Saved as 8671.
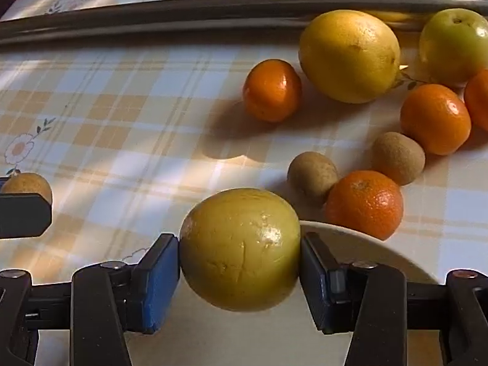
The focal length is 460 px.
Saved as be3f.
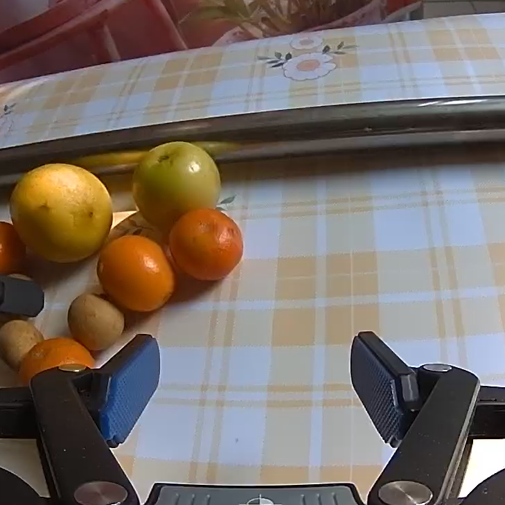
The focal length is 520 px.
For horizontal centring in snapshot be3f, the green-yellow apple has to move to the right.
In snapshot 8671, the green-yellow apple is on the right.
